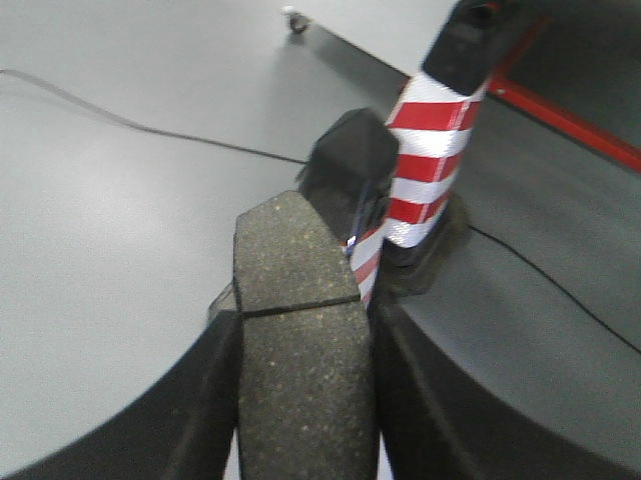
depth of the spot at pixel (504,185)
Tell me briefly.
Maybe 1.412 meters.
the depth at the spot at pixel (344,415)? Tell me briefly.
Depth: 0.110 meters.
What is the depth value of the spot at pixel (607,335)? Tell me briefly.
Looks like 1.189 meters.
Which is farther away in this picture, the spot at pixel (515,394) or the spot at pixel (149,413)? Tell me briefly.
The spot at pixel (515,394) is farther.
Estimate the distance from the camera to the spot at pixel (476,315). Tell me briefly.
The camera is 1.188 meters from the spot at pixel (476,315).
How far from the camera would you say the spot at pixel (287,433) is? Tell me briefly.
0.110 meters, roughly.
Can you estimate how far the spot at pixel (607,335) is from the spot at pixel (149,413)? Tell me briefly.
Somewhere around 1.345 meters.
